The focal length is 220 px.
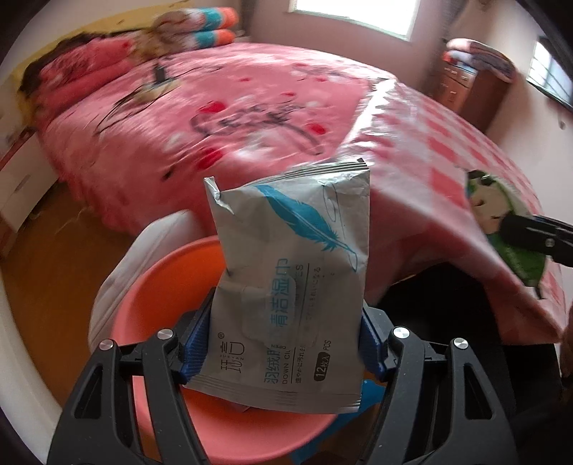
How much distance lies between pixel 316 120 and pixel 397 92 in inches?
8.82

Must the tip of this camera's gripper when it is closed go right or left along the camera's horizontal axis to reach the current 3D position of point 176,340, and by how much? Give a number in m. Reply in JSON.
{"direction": "left", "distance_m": 0.039}

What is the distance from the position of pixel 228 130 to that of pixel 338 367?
1.362 feet

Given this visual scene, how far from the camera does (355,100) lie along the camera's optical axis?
544 mm

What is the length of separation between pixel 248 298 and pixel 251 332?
1.5 cm

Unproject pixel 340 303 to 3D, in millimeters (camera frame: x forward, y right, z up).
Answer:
(83, 23, -28)

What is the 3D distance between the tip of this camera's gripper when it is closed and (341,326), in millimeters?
54

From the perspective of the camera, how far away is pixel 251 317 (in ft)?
0.28

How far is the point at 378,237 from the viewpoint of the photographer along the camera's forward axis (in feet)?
0.74

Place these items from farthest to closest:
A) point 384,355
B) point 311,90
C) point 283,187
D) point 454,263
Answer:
point 311,90 → point 454,263 → point 283,187 → point 384,355

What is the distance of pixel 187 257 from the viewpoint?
7.77 inches

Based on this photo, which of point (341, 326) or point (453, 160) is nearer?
point (341, 326)

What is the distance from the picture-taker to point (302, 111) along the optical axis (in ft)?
1.50

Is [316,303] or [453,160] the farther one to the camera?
[453,160]

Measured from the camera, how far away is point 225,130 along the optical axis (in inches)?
14.88

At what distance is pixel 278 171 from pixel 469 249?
0.26m

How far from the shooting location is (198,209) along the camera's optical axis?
1.050 ft

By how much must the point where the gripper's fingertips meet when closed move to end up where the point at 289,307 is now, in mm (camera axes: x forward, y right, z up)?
(-48, 3, 6)

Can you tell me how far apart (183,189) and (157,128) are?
20.9 centimetres

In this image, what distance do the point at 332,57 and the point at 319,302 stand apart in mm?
1699

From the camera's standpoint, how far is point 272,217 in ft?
0.29

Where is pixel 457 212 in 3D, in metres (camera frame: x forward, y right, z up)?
(0.183, 0.191, 0.024)

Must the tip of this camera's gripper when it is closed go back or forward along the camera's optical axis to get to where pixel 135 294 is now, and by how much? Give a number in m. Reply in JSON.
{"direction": "forward", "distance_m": 0.030}

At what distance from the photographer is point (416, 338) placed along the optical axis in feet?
0.21

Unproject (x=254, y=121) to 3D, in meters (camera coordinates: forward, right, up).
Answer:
(0.406, -0.059, 0.231)

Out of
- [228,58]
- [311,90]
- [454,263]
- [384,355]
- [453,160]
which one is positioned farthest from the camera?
[228,58]

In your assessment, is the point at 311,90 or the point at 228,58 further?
the point at 228,58
